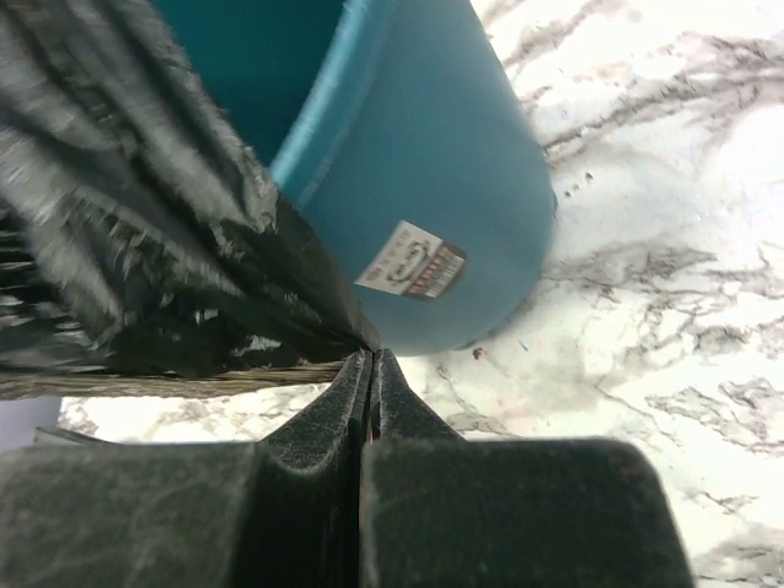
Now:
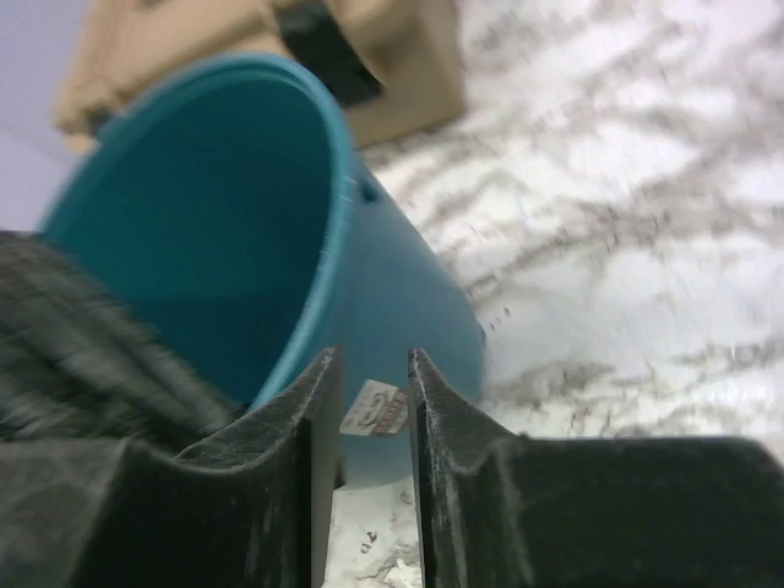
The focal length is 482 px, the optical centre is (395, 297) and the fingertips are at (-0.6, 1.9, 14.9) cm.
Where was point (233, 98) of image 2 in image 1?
out of view
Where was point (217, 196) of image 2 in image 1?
out of view
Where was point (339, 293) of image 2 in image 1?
[364, 73]
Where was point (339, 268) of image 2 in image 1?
[364, 31]
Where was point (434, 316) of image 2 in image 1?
[496, 159]
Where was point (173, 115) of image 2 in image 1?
out of view
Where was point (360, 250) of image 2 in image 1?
[398, 18]
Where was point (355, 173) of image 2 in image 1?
out of view
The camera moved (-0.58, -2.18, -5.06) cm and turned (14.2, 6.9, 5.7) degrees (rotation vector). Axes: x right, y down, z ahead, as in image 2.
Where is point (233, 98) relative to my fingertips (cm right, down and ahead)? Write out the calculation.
In image 1: out of view, so can't triangulate
Depth by eye ≈ 28.5 cm
Right of the camera ≈ -9.7 cm
Down from the camera ≈ -11.9 cm
From the fingertips = (right, down, depth) - fingertips = (-9.7, -11.9, 28.5) - (-0.6, 1.9, 14.9) = (-9.1, -13.8, 13.6) cm
Between the fingers? no
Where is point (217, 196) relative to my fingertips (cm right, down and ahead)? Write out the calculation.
In image 1: out of view, so can't triangulate
Depth by eye ≈ 35.8 cm
Right of the camera = (x - centre x) × depth / focal length = (217 - 395) × 35.8 / 482 = -13.2 cm
Down from the camera = (y - centre y) × depth / focal length = (196 - 297) × 35.8 / 482 = -7.5 cm
From the fingertips = (right, down, depth) - fingertips = (-13.2, -7.5, 35.8) - (-0.6, 1.9, 14.9) = (-12.6, -9.4, 20.9) cm
Between the fingers? no
